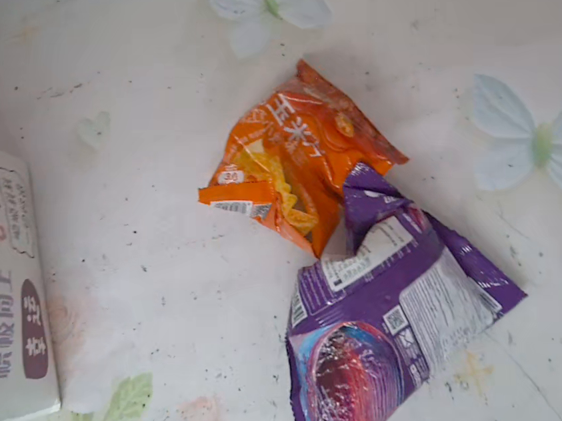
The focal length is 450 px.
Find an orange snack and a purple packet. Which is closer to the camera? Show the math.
Orange snack: pixel (300, 140), depth ≈ 29.7 cm
Purple packet: pixel (389, 309), depth ≈ 25.4 cm
Compare the depths: 25.4 < 29.7
Answer: purple packet
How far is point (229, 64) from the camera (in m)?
0.39
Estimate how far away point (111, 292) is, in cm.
36.8
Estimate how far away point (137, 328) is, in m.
0.36
